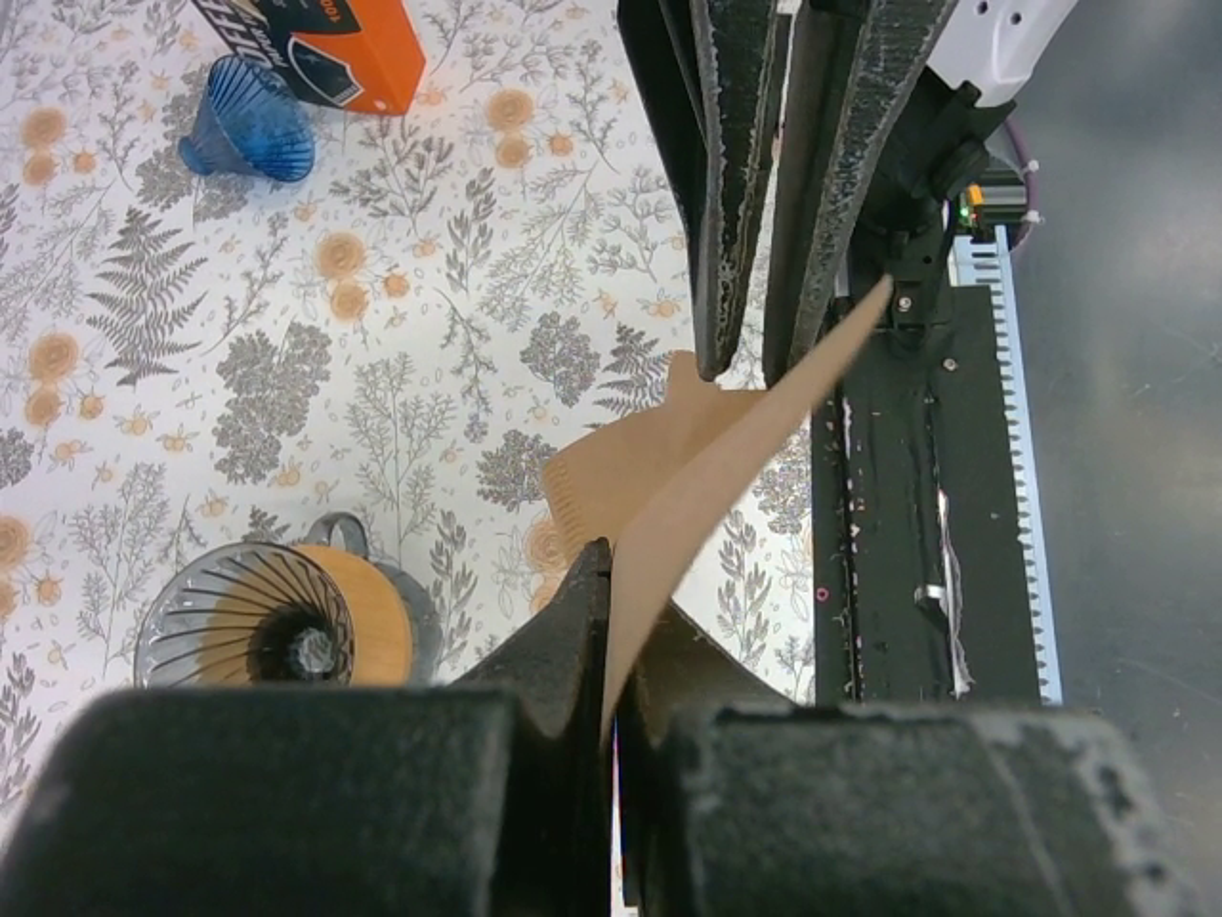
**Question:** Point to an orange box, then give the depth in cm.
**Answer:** <327, 46>, 54.4 cm

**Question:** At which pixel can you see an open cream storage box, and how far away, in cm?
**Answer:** Not visible.

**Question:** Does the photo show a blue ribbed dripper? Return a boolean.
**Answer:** True

